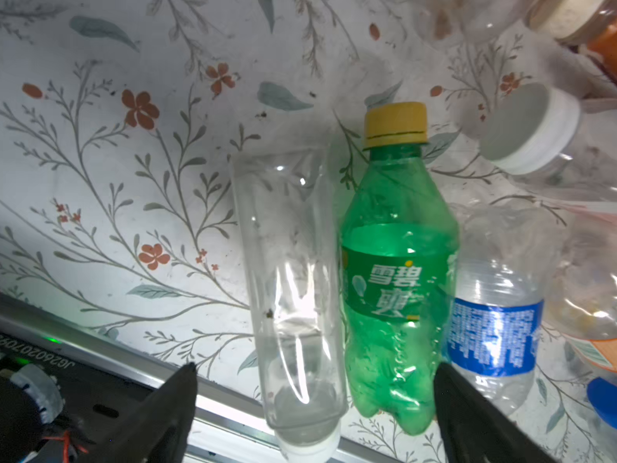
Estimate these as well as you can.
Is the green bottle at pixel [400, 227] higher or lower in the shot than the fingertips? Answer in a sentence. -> The green bottle at pixel [400, 227] is higher in the shot.
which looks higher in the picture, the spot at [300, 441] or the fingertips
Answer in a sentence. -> The fingertips are higher in the picture.
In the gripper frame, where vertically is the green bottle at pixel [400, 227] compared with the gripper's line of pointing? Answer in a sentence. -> In the eye-in-hand camera, the up/down gap between the gripper's aim and the green bottle is 3.5 cm up.
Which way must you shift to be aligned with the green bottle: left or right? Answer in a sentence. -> In the photo, the green bottle is found to the right of the gripper.
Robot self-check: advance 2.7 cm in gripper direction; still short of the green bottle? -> yes
